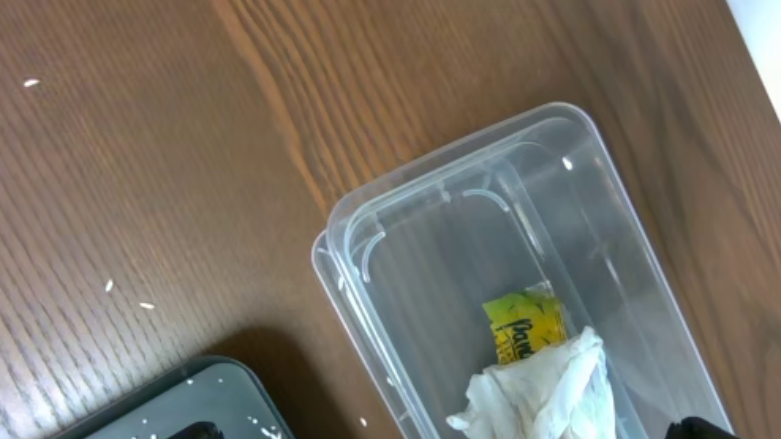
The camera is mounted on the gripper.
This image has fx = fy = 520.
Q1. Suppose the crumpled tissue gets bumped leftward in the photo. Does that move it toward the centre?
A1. Yes.

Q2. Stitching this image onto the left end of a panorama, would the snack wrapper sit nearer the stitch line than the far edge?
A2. Yes.

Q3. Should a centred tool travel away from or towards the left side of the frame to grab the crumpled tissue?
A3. Away from.

